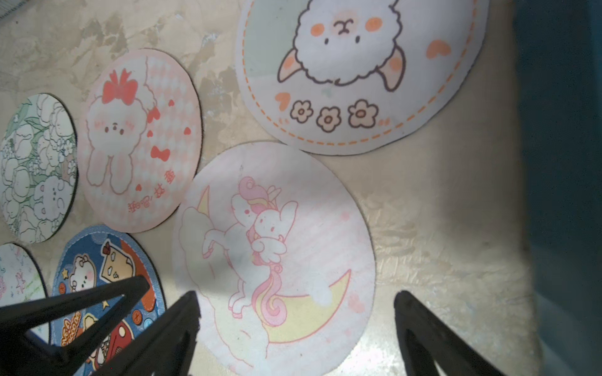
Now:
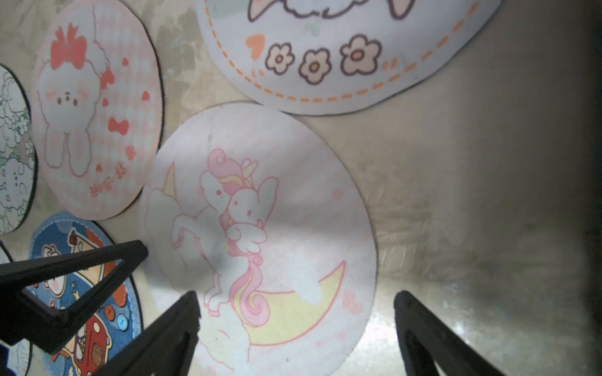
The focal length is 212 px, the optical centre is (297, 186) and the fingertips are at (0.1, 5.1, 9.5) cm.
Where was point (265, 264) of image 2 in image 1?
[284, 271]
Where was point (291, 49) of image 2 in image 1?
[310, 105]
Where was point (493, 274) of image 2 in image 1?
[462, 279]
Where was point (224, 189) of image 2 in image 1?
[252, 209]
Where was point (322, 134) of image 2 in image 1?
[333, 169]
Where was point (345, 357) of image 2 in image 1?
[350, 351]
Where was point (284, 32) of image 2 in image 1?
[305, 92]
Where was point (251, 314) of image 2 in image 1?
[271, 315]
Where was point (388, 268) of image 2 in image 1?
[384, 275]
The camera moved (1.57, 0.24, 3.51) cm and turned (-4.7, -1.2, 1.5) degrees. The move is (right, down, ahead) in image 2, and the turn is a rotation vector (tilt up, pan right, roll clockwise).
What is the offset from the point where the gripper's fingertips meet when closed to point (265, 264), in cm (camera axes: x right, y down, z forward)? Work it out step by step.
Match in image 1: (284, 271)
Lens distortion: small
Corrected for the turn = (284, 271) rotated by (4.7, 1.2, -1.5) degrees = (291, 252)
Disparity in x = 291 - 265 = 26 px
Pixels from centre = 291 - 297 = -6 px
Depth = (focal length * move right - pixels from centre * move ahead) / disparity = (212 * 1.57 - (-6) * 3.51) / 26 = (332.84 - (-21.06)) / 26 = 353.9 / 26 = 13.6 cm
Right of the camera: about -2.0 cm
Down from the camera: about 4.7 cm
Offset = (right, down, depth) - fingertips = (-2.0, 4.7, 13.6) - (0.1, 5.1, 9.5) = (-2.1, -0.4, 4.1) cm
Between the fingers? no
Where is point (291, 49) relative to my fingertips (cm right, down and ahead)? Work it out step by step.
Match in image 1: (310, 105)
Lens distortion: small
Corrected for the turn = (310, 105) rotated by (4.7, 1.2, -1.5) degrees = (313, 84)
Disparity in y = 84 - 49 = 35 px
Pixels from centre = 84 - 186 = -102 px
Depth = (focal length * move down - pixels from centre * move ahead) / disparity = (212 * 0.24 - (-102) * 3.51) / 35 = (50.88 - (-358.02)) / 35 = 408.9 / 35 = 11.7 cm
Right of the camera: about -0.3 cm
Down from the camera: about -7.1 cm
Offset = (right, down, depth) - fingertips = (-0.3, -7.1, 11.7) - (0.1, 5.1, 9.5) = (-0.4, -12.2, 2.2) cm
Between the fingers? no
